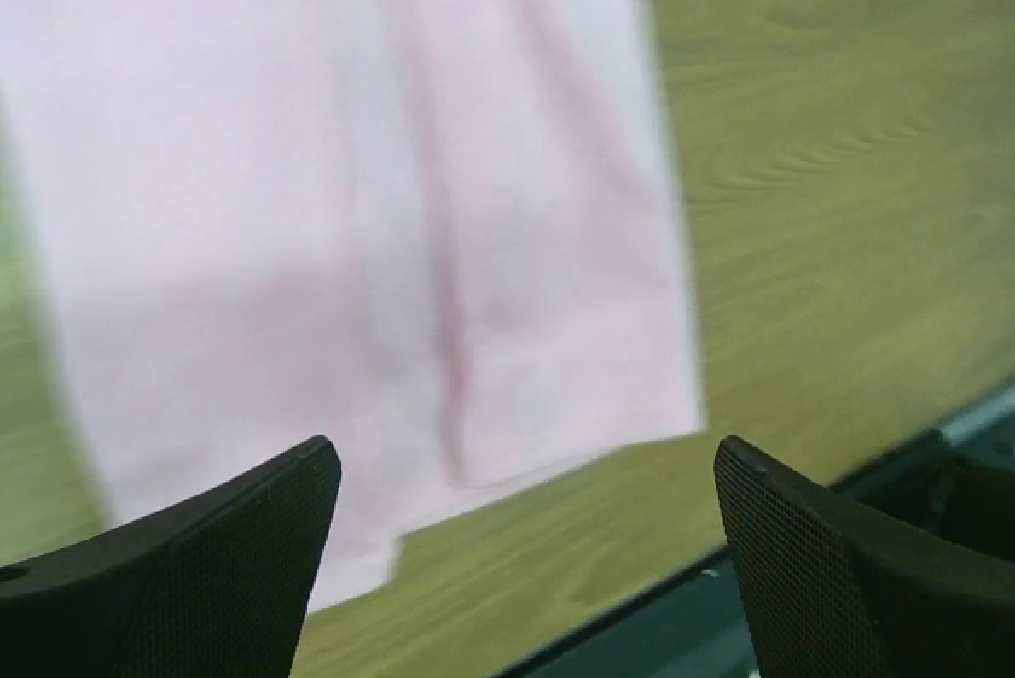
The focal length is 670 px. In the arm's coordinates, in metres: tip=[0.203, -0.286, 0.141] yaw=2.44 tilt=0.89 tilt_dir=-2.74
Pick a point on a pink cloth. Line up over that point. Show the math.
Pink cloth: at (350, 195)
Spot straight below the gripper: (378, 389)
Gap right in the picture ≈ -0.010 m
Gap up in the picture ≈ 0.072 m
Picture right, in the arm's axes = (cos(yaw), sin(yaw)) = (cos(2.44), sin(2.44)) = (-0.764, 0.645)
Picture up, in the arm's axes = (-sin(yaw), cos(yaw)) = (-0.645, -0.764)
Move = gap right * picture right + gap up * picture up = -0.010 * (-0.764, 0.645) + 0.072 * (-0.645, -0.764) = (-0.039, -0.061) m
Goal = tip + move = (0.203, -0.286) + (-0.039, -0.061) = (0.164, -0.347) m
Distance to move = sqrt((-0.039)^2 + (-0.061)^2) = 0.072 m
Lined up before the move (within 0.02 m)? 0.072 >= 0.02, so no
